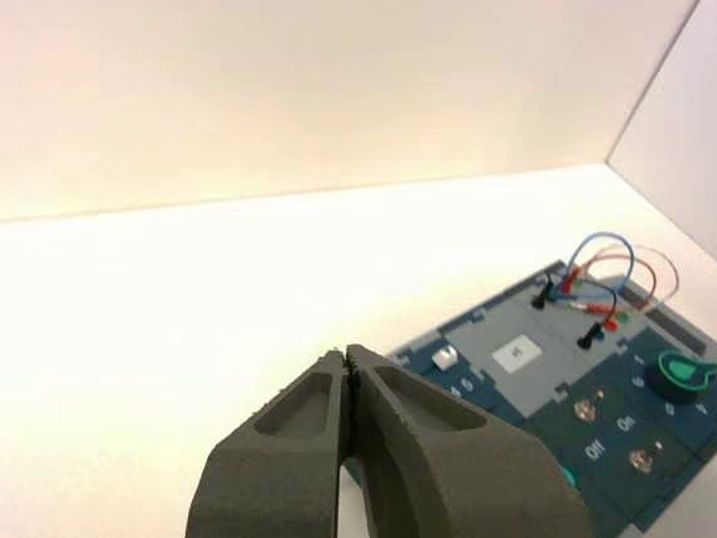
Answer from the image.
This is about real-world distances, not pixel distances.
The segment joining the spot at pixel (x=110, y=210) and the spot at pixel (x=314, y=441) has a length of 65 centimetres.
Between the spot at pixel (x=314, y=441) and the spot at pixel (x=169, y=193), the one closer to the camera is the spot at pixel (x=314, y=441).
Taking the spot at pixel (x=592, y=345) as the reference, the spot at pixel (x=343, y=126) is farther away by 17 centimetres.
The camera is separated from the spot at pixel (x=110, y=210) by 65 centimetres.
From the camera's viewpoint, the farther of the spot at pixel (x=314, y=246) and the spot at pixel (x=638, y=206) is the spot at pixel (x=638, y=206).
